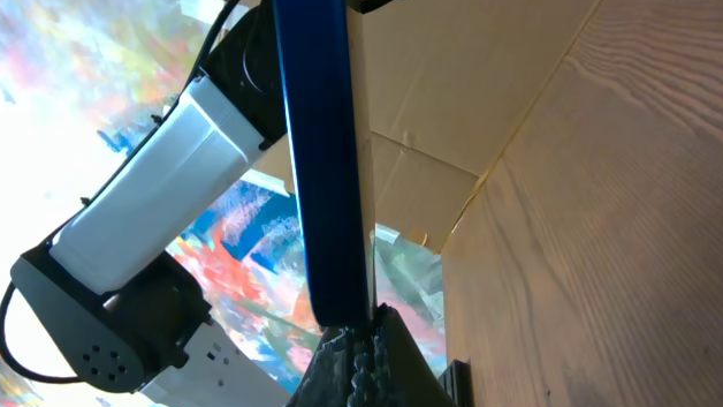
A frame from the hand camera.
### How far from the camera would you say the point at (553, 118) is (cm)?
59.6cm

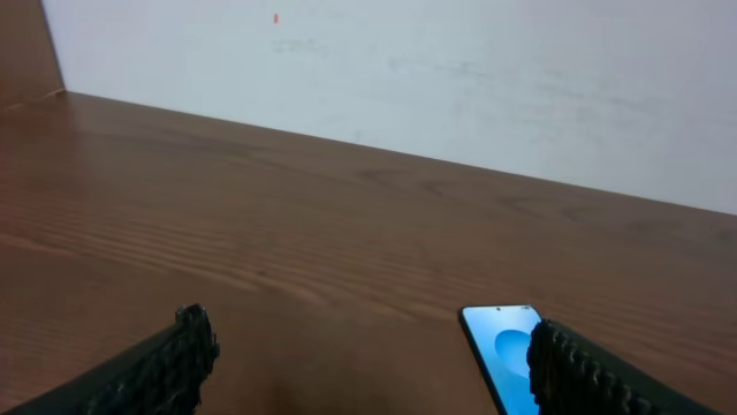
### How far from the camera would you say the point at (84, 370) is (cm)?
24.1cm

